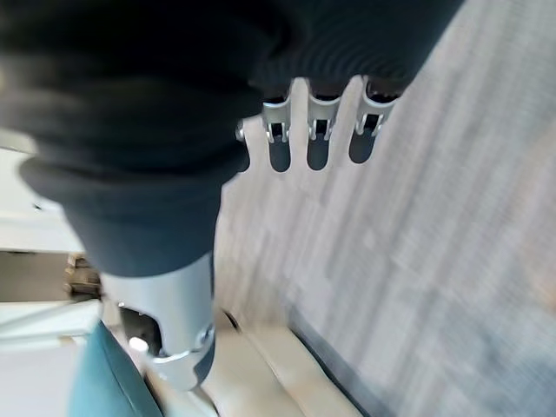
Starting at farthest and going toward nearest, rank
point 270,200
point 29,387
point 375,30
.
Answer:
point 29,387
point 270,200
point 375,30

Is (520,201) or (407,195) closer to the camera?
(520,201)

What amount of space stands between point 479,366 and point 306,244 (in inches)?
20.23

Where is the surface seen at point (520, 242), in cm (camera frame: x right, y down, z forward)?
(45.9, 3.9, 49.3)

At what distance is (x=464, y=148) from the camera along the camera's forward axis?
575mm

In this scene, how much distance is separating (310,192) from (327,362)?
0.521m

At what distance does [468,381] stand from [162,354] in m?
0.681

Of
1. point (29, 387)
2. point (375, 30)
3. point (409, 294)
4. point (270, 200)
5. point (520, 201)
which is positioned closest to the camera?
point (375, 30)

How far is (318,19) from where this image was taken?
45 mm

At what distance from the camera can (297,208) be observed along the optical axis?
956mm

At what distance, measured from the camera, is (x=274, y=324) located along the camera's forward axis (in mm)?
987

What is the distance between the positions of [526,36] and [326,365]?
87.8 cm

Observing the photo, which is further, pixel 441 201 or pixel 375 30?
pixel 441 201

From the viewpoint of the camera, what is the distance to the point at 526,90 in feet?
1.632

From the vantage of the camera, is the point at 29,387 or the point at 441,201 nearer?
the point at 441,201

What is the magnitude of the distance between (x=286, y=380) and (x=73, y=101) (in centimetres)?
83.4

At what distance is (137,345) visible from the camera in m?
0.065

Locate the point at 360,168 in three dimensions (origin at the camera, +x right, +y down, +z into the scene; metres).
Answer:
(0.268, -0.150, 0.777)

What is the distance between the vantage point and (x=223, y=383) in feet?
2.220

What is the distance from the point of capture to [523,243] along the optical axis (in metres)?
0.490

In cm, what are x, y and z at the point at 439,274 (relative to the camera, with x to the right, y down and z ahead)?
(37.2, 11.3, 59.1)

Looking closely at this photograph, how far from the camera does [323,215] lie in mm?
866

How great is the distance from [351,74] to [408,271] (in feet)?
2.226
